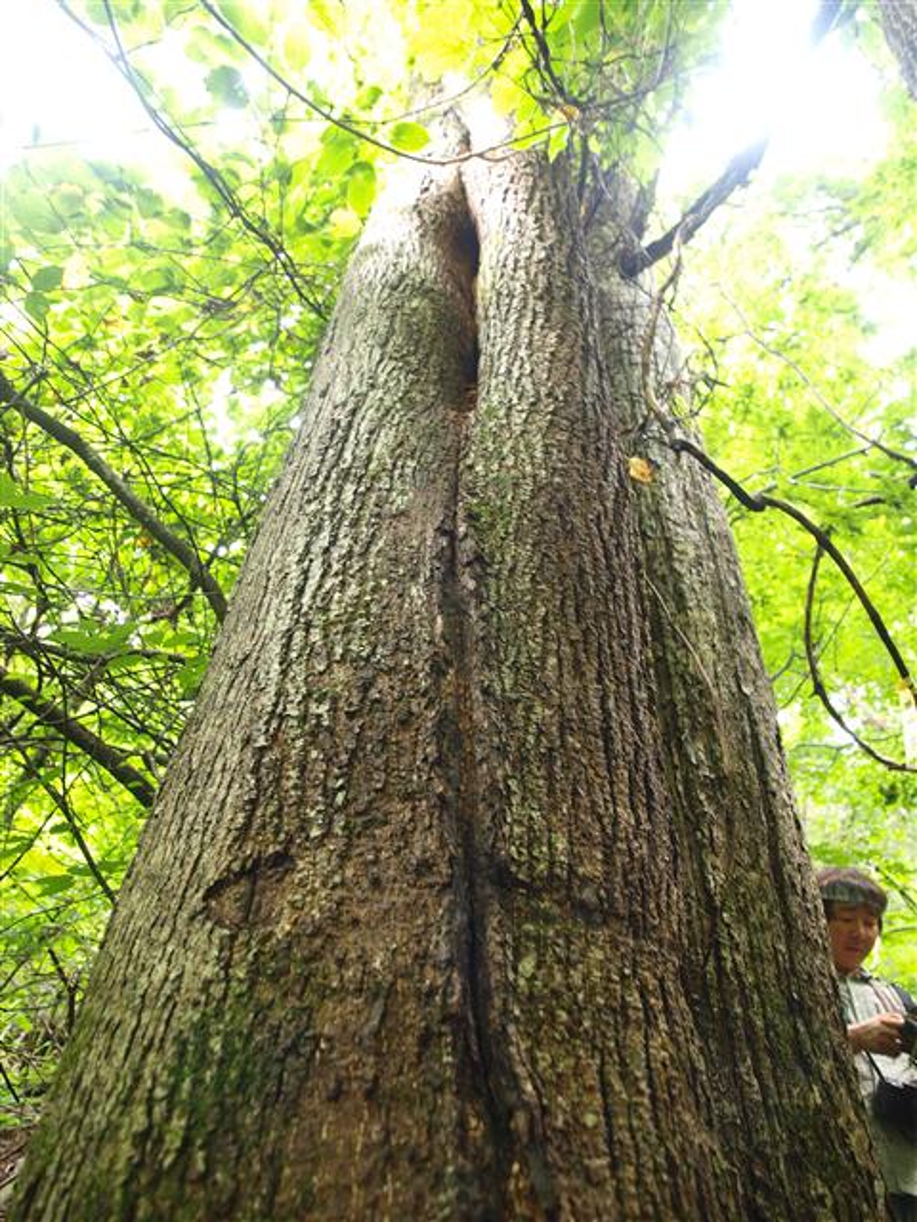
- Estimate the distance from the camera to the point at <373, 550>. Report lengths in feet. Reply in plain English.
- The distance between the camera and the point at <373, 550> comes out to 7.8ft.
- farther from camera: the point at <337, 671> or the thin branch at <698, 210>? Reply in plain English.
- Comparing the point at <337, 671> with the thin branch at <698, 210>, the object at greater depth is the thin branch at <698, 210>.
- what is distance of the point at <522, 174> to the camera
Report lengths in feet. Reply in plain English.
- The camera depth at the point at <522, 174> is 13.0ft.
